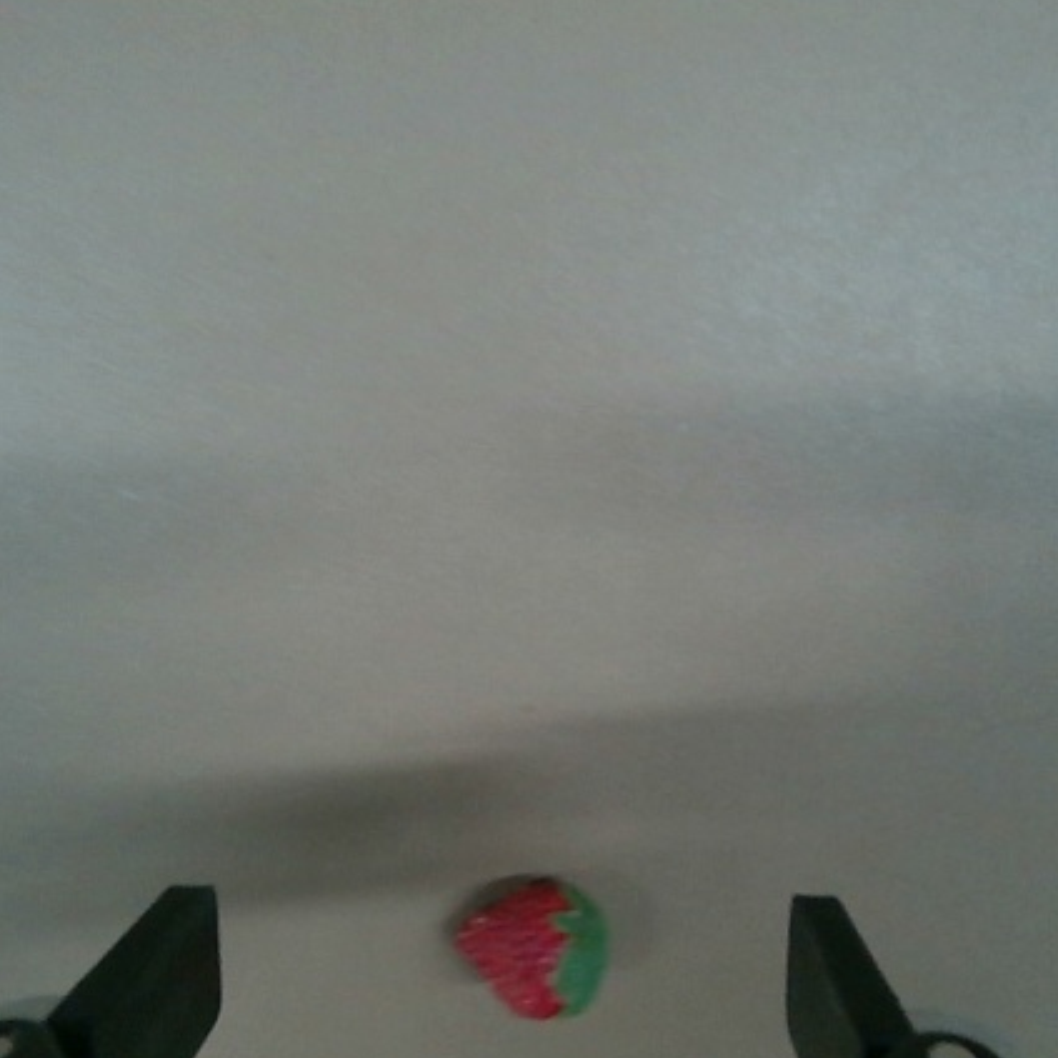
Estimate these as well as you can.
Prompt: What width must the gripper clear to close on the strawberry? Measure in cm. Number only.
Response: 3.0

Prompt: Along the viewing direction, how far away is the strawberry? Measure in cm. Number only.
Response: 22.7

